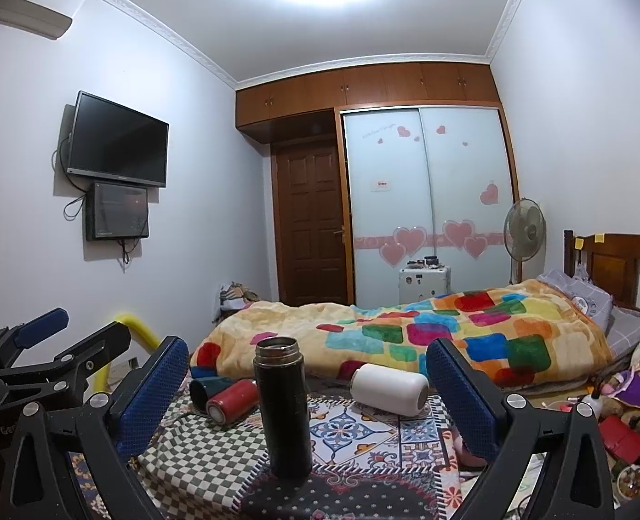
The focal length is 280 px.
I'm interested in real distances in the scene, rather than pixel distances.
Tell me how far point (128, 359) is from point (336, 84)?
2.712 meters

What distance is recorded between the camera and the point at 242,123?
2550 mm

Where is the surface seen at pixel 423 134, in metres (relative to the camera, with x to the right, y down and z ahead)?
(0.903, -1.077, 2.168)

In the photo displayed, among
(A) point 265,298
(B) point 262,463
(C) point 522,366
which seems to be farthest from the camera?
(A) point 265,298

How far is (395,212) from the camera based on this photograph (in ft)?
7.578

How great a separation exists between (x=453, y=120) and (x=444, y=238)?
3.461 ft

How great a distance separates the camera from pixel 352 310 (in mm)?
1387

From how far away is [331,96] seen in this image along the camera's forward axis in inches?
90.84

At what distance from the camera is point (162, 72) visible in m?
1.465

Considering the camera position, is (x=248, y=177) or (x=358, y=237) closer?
(x=358, y=237)

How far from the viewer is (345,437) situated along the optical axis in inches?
16.31

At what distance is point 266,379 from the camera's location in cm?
31.1

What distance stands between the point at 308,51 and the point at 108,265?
2.309 meters

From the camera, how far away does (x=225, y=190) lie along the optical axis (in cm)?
240.7

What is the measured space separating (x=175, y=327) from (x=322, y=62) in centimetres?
260.7

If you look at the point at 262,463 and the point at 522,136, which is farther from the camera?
the point at 522,136

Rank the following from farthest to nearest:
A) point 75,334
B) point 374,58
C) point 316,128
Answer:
point 316,128, point 374,58, point 75,334

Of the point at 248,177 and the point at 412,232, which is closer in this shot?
the point at 412,232

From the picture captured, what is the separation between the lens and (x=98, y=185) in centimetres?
104.7

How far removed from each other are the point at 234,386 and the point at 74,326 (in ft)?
3.525

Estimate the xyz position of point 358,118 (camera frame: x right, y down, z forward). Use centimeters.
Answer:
(35.7, -125.6, 230.3)

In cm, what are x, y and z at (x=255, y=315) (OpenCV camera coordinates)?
(-26.2, 22.8, 113.2)

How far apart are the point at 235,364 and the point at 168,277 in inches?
42.75
